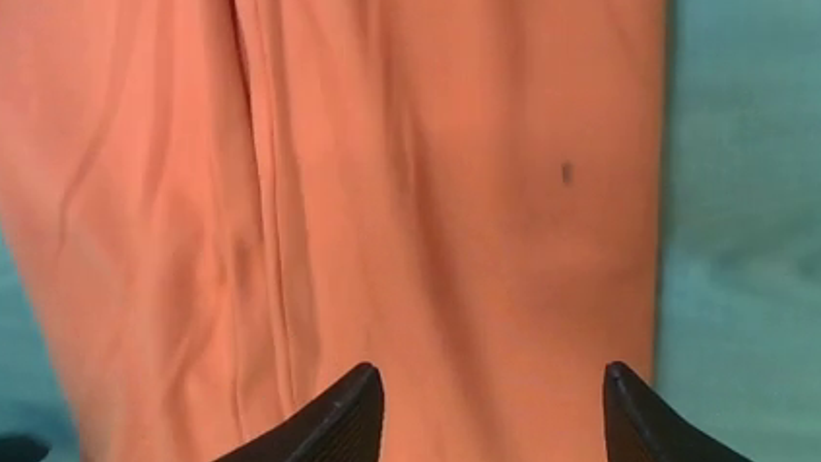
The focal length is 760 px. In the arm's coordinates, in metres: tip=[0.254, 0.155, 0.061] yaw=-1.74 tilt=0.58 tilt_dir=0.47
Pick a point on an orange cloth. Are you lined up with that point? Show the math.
Orange cloth: at (301, 80)
Going straight down, the gripper lands at: (565, 283)
Offset right in the image ≈ -0.070 m
Offset up in the image ≈ 0.047 m
Image right, in the arm's axes = (cos(yaw), sin(yaw)) = (cos(-1.74), sin(-1.74)) = (-0.168, -0.986)
Image up, in the arm's axes = (-sin(yaw), cos(yaw)) = (0.986, -0.168)
Move = offset right × image right + offset up × image up = -0.070 × (-0.168, -0.986) + 0.047 × (0.986, -0.168) = (0.058, 0.061) m
Target = tip + move = (0.254, 0.155) + (0.058, 0.061) = (0.312, 0.216) m
Length of the move = √(0.058² + 0.061²) = 0.084 m
Lined up (within 0.02 m)? 0.084 ≥ 0.02, so no
